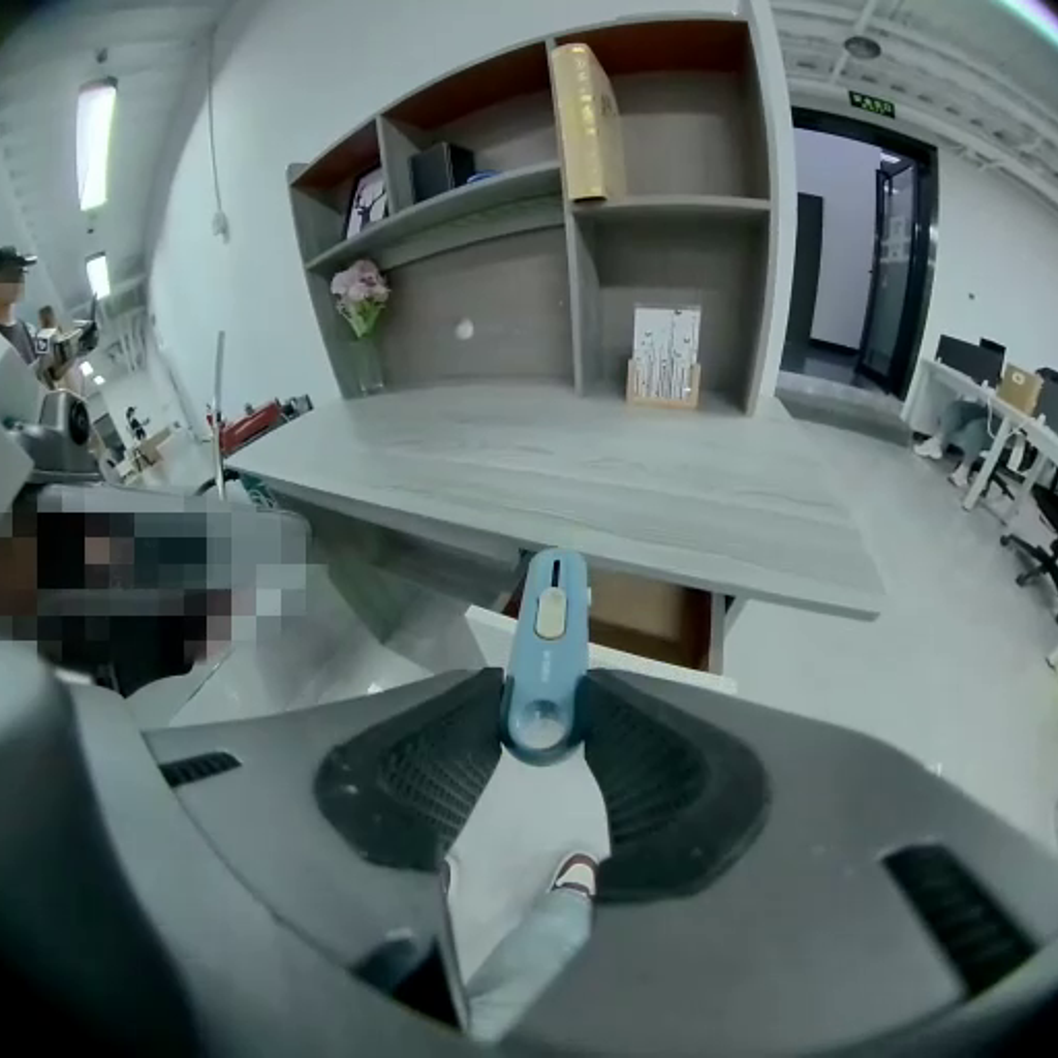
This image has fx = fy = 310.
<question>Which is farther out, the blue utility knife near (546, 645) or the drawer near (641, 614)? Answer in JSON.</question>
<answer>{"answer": "drawer"}</answer>
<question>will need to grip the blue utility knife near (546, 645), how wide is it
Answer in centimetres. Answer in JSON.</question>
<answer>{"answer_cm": 3.2}</answer>
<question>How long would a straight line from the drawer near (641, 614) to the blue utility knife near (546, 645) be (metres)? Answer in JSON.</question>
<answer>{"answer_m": 0.220}</answer>
